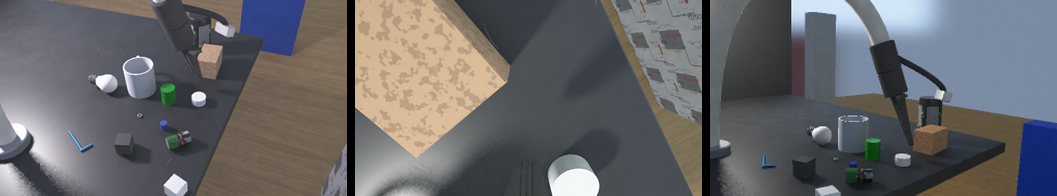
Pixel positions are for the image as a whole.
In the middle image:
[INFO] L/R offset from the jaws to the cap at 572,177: Right by 3.2 centimeters.
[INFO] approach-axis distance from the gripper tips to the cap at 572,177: 0.9 centimeters.
